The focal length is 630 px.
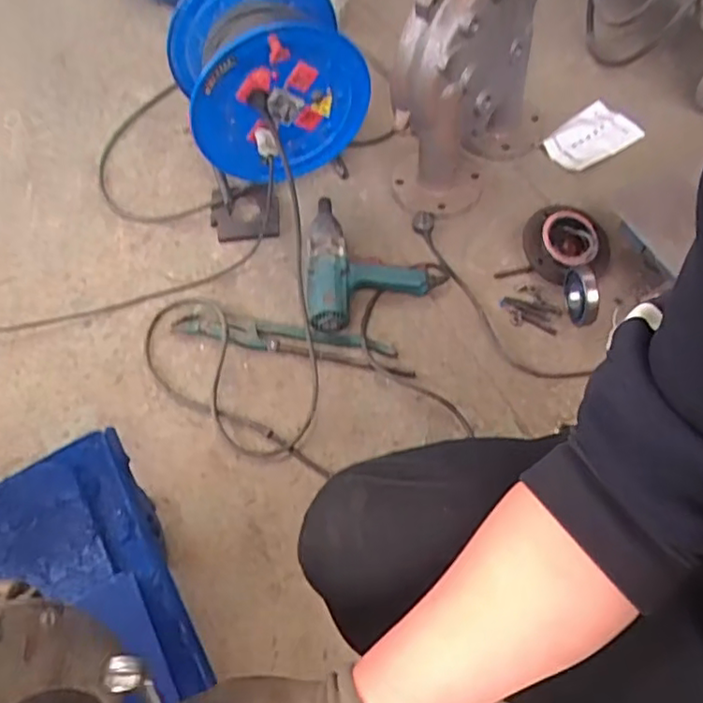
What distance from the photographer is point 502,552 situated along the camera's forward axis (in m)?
0.415

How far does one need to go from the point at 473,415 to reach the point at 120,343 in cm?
60.3

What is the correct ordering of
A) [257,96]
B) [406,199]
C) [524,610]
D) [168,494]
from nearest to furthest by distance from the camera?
[524,610] < [168,494] < [257,96] < [406,199]

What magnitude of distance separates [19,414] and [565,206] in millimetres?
1008

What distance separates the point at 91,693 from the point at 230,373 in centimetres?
64.8

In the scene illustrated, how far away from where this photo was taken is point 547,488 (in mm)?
434

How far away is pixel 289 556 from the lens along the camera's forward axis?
90.1 cm

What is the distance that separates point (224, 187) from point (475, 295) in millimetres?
519

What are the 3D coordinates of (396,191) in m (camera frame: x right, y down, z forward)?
(0.088, -0.313, 1.239)

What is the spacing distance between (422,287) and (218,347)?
0.362 m

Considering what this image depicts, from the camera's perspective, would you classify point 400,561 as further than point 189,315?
No

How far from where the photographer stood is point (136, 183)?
4.275 feet

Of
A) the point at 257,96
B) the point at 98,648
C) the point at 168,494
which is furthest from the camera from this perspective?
the point at 257,96

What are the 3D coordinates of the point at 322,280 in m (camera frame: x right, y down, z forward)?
(-0.048, -0.117, 1.047)

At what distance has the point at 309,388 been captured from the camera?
3.352ft

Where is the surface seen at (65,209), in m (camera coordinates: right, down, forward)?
(-0.564, -0.280, 1.256)

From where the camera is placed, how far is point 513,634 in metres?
0.394

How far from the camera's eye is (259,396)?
1020 mm

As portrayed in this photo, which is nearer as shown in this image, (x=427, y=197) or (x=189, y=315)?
(x=189, y=315)

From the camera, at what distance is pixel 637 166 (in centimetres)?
125.7

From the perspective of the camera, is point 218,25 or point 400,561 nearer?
point 400,561

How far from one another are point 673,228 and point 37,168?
1.214m

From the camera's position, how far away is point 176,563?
889 mm
